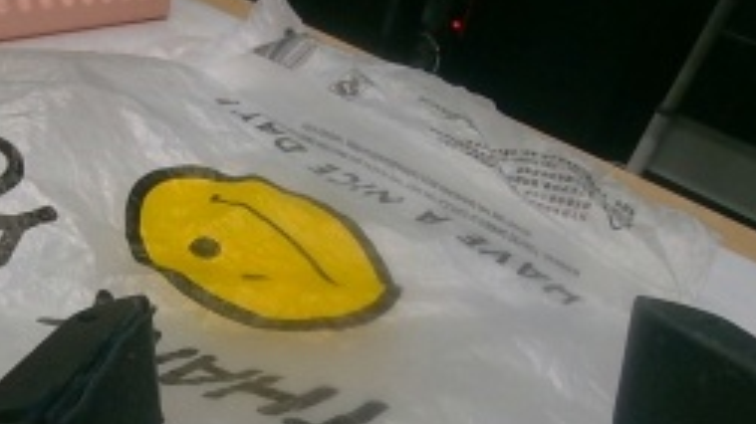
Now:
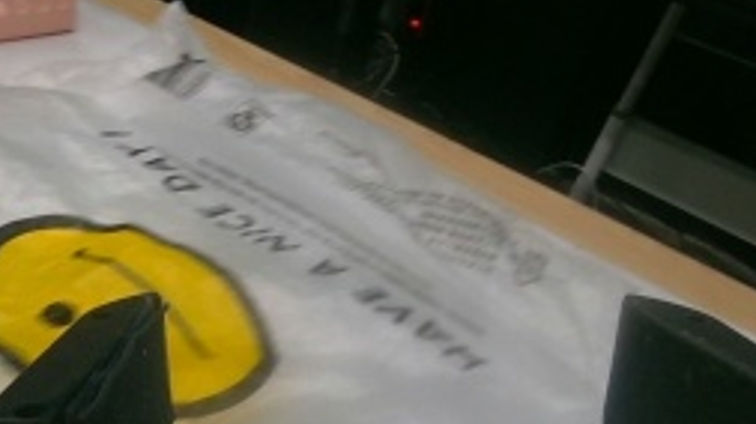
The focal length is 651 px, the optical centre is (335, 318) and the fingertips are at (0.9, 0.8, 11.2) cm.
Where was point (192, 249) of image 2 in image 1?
[311, 198]
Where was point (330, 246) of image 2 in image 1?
[432, 199]
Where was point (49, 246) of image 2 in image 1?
[188, 191]
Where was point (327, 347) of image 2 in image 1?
[438, 282]
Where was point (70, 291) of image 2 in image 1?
[212, 228]
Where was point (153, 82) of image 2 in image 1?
[261, 54]
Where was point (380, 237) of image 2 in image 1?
[482, 188]
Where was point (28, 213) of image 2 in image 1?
[169, 163]
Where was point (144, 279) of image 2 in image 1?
[273, 221]
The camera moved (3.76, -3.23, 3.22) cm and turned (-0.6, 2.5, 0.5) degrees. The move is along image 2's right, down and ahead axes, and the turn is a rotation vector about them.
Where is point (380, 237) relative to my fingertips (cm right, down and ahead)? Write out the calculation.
In image 1: (482, 188)
Lens distortion: small
Corrected for the turn = (482, 188) rotated by (0.6, -2.5, -0.5) degrees = (452, 181)
Shift in x = 452 − 380 = 72 px
Pixels from centre = 452 − 335 = 117 px
Depth = (focal length × move right − pixels from centre × move ahead) ÷ shift = (651 × 3.76 − 117 × 3.22) ÷ 72 = (2447.76 − 376.74) ÷ 72 = 2071.02 ÷ 72 = 28.8 cm
Right of the camera = (x − centre x) × depth ÷ focal length = (380 − 335) × 28.8 ÷ 651 = 2.0 cm
Down from the camera = (y − centre y) × depth ÷ focal length = (237 − 318) × 28.8 ÷ 651 = -3.6 cm
Offset = (right, down, depth) − fingertips = (2.0, -3.6, 28.8) − (0.9, 0.8, 11.2) = (1.1, -4.4, 17.6) cm
Between the fingers? no
